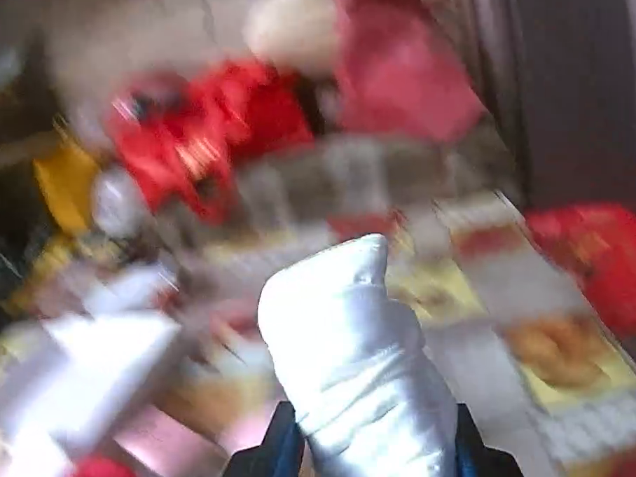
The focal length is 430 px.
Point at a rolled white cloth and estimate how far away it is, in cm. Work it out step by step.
Position in the image: (370, 389)
Edges: (294, 413), (433, 364)
Span in pixels = √((433 - 294)² + (413 - 364)²) = 147 px
Physical span ≈ 3.9 cm
Distance from the camera = focal length × physical span / span in pixels = 430 × 3.9 / 147 = 11.4 cm
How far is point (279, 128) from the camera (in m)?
0.78
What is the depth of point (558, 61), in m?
0.66
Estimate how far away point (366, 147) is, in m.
0.76
